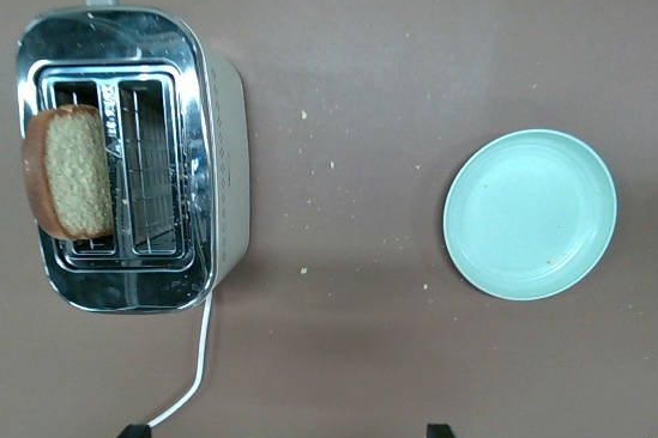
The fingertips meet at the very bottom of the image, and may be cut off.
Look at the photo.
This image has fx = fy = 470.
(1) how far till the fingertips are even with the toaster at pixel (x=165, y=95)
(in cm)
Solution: 20.8cm forward.
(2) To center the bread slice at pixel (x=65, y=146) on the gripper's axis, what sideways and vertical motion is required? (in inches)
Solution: Move 7.2in to the left and 5.1in up.
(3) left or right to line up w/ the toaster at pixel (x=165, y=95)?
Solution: Hmm, left.
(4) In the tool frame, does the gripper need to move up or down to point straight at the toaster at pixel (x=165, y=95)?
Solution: Move the gripper up.
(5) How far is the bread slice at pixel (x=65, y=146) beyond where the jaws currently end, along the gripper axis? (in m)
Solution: I'd say 0.195m.
